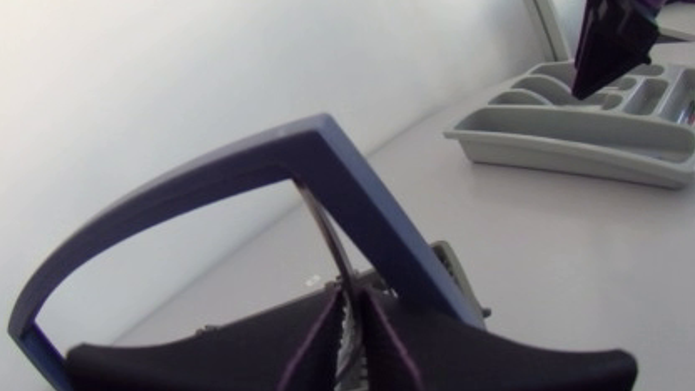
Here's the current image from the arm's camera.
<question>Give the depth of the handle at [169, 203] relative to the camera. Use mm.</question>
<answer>87 mm</answer>
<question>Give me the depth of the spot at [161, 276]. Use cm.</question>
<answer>62.7 cm</answer>
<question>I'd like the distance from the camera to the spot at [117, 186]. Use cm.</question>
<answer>58.1 cm</answer>
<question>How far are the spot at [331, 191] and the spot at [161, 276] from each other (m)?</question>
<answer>0.661 m</answer>
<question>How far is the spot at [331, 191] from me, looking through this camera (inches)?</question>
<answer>3.2 in</answer>
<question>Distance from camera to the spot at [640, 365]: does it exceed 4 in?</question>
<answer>Yep</answer>
